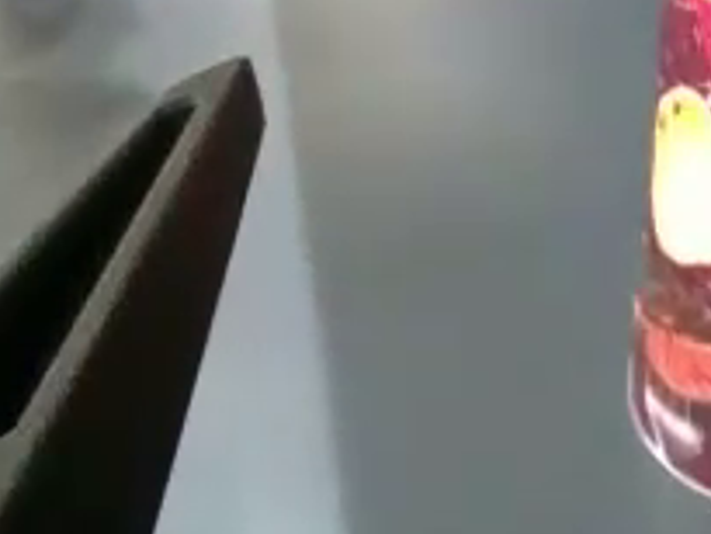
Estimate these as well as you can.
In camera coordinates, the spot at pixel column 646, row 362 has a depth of ten inches.
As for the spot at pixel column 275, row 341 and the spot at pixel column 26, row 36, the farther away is the spot at pixel column 26, row 36.
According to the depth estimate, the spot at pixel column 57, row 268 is four inches from the camera.
